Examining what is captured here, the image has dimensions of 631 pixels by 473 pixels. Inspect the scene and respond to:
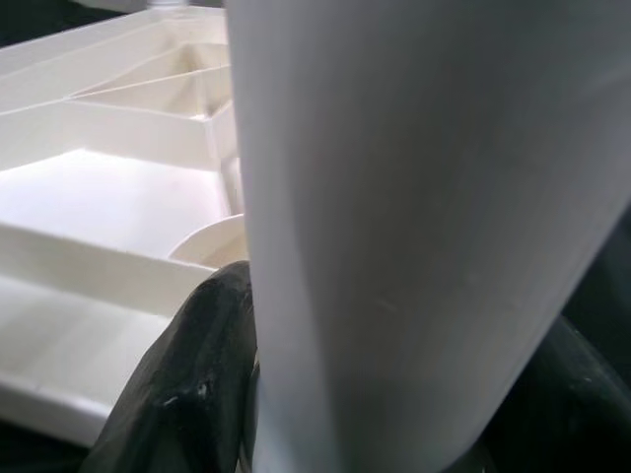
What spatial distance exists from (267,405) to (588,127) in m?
0.06

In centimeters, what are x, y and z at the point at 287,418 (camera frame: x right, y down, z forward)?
(-0.4, 2.9, 6.1)

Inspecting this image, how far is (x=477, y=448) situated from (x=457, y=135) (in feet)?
0.16

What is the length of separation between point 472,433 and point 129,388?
5.2cm

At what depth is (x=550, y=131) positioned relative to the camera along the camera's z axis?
0.04 metres

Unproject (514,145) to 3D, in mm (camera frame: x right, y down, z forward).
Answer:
(22, -10, 45)

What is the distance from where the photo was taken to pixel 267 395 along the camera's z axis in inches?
2.49

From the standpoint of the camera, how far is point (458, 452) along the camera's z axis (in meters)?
0.06

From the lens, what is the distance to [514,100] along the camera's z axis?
4.3 centimetres

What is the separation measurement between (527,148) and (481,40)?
0.01 meters

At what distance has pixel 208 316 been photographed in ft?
0.21

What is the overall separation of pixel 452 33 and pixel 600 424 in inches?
2.12

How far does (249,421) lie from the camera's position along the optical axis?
0.07 m

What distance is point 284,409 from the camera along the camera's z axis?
0.200 ft

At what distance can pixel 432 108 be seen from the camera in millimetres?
43

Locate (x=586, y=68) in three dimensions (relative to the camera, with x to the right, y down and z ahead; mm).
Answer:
(29, -18, 42)

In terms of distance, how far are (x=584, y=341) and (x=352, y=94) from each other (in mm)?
52

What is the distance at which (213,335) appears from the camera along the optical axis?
6.2 cm
